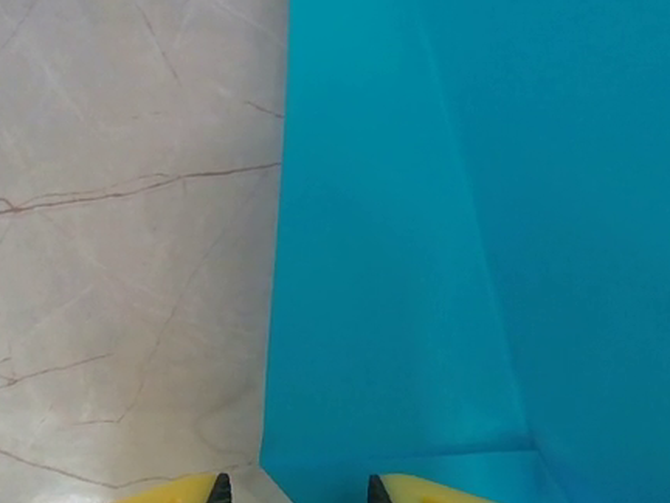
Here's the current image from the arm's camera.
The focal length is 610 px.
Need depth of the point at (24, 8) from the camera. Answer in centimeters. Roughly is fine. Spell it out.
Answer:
Ten centimetres
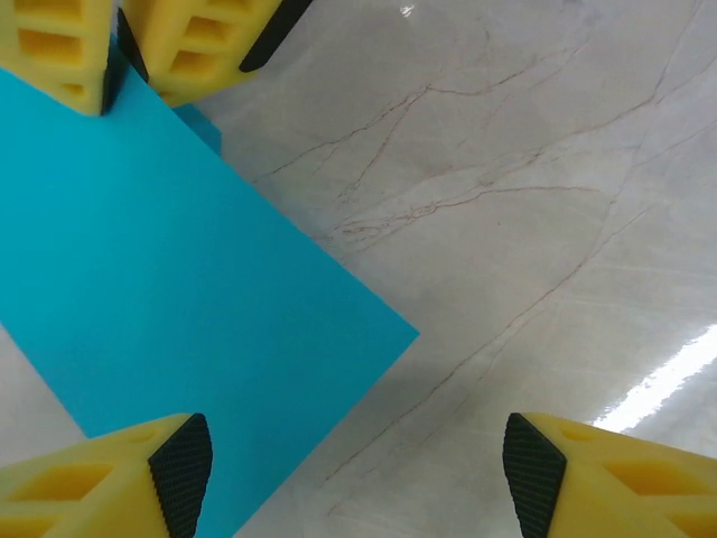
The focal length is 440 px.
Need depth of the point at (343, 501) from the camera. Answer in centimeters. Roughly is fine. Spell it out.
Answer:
Thirteen centimetres
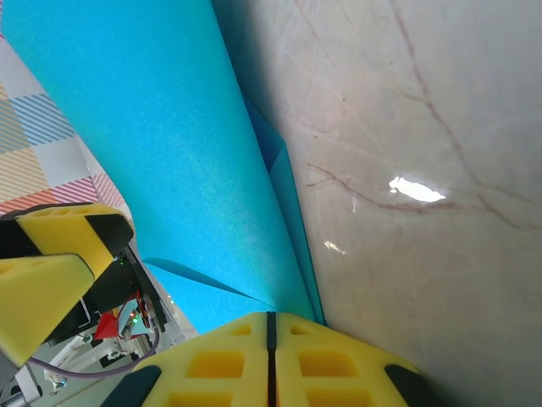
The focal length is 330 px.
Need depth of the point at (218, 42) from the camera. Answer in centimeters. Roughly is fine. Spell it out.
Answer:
Seven centimetres
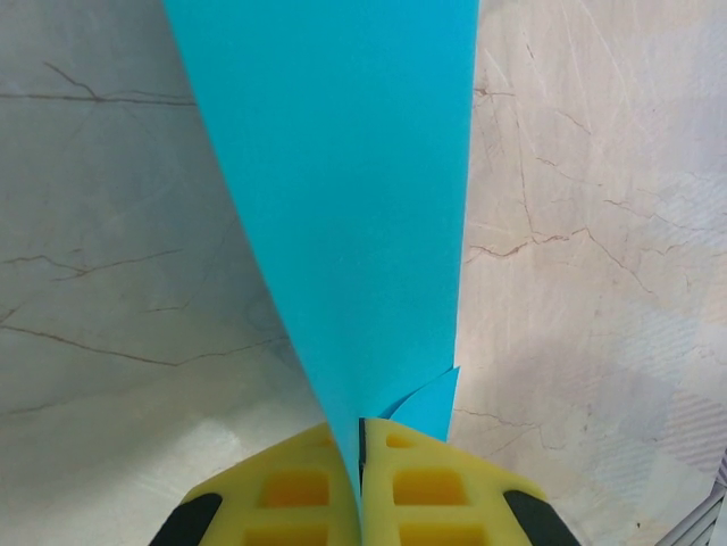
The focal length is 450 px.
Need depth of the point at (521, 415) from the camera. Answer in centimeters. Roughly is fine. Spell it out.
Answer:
Eighteen centimetres
